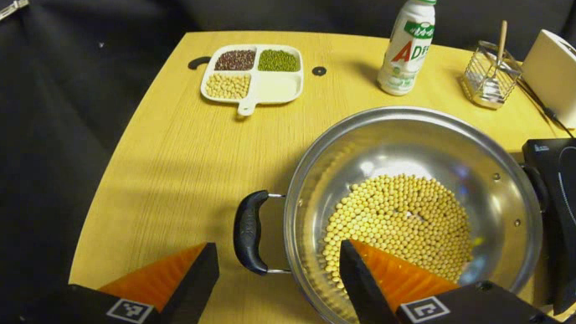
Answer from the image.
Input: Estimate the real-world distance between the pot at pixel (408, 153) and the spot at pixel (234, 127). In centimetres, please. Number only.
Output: 22.7
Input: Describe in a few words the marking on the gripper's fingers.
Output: Black-and-white square fiducial markers
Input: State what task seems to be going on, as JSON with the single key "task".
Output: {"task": "handling or sorting beans with a gripper"}
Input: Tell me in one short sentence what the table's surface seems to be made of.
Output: The table's surface seems to be made of light-coloured wood or a wood-look laminate.
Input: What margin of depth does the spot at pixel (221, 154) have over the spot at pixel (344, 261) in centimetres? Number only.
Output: 18.4
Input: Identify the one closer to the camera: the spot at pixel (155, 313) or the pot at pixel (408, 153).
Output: spot at pixel (155, 313)
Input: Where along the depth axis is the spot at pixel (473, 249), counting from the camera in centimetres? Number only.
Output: 24.3
